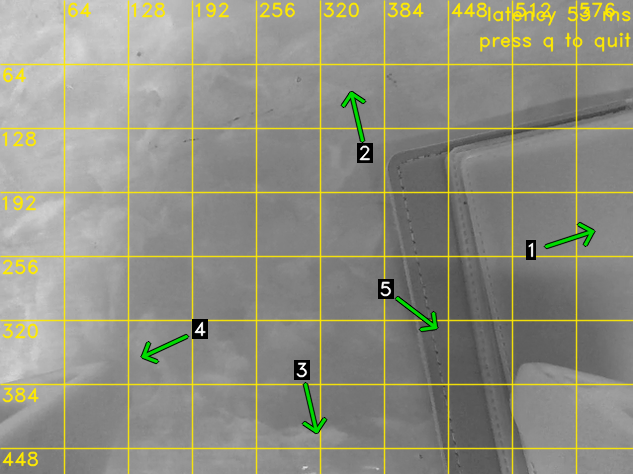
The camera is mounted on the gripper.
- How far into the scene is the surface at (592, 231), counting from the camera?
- It's 9.2cm away.
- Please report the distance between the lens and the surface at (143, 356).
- Somewhere near 12.5cm.
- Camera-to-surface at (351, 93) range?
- 11.9cm, roughly.
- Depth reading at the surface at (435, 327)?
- The camera is 10.6cm from the surface at (435, 327).
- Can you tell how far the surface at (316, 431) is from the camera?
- The depth is 11.1cm.
